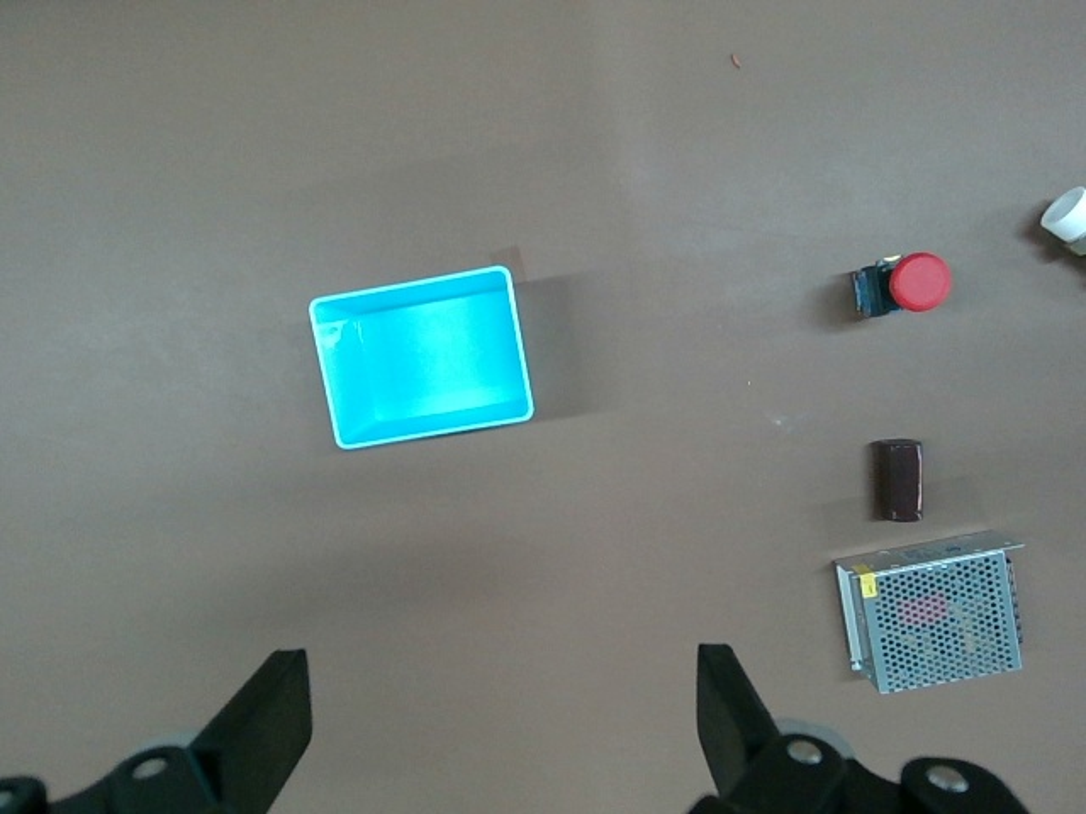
Quick check: width of the red button?
Options: 4.0 centimeters | 7.5 centimeters | 2.1 centimeters | 13.9 centimeters
4.0 centimeters
